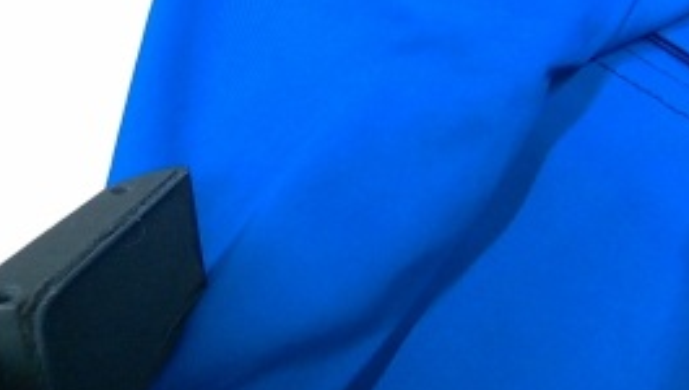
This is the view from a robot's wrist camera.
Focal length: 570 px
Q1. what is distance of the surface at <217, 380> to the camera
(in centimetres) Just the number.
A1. 9.7

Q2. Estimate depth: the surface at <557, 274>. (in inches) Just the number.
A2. 4.3

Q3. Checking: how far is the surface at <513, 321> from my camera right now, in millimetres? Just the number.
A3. 105

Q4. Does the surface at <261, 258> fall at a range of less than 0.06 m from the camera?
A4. No.

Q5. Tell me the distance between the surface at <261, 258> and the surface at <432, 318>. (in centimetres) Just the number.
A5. 3.4

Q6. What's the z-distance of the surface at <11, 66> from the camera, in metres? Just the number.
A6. 0.145

